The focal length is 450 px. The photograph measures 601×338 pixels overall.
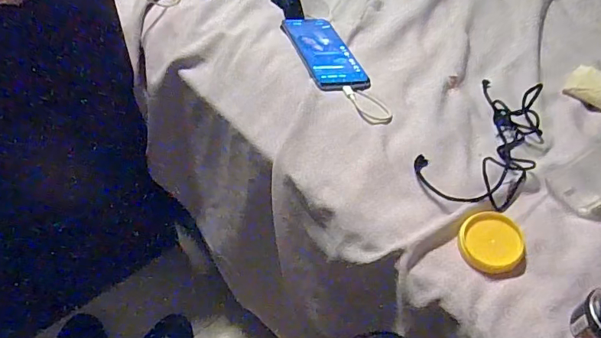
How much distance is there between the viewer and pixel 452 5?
28.74 inches

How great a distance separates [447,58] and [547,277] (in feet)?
1.063

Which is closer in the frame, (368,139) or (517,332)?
(517,332)

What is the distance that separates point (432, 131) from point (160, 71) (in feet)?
1.220

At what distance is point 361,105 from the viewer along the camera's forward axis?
0.531 metres

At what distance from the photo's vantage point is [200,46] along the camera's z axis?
60.5cm

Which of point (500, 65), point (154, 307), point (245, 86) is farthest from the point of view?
point (154, 307)

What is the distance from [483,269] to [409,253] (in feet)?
0.216

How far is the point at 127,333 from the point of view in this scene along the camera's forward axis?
0.775 m

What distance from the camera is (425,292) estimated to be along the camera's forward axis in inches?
16.12

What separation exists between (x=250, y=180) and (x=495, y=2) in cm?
51.9

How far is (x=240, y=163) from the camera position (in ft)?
1.875

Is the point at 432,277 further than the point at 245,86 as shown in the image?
No

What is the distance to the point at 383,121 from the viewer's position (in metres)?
0.516

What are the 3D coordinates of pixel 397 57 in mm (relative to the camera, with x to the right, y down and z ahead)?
(131, -151, 610)

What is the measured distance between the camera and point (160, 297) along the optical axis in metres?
0.807

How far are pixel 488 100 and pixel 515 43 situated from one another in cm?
15.9

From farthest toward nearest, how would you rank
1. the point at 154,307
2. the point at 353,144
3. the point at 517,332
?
1. the point at 154,307
2. the point at 353,144
3. the point at 517,332

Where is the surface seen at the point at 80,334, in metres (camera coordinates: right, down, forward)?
(-0.365, 0.275, 0.748)

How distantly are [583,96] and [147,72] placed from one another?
0.580 metres

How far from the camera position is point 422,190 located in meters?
0.459

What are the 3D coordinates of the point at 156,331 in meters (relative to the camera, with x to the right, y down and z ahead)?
(-0.253, 0.286, 0.792)

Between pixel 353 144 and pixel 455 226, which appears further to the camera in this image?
pixel 353 144
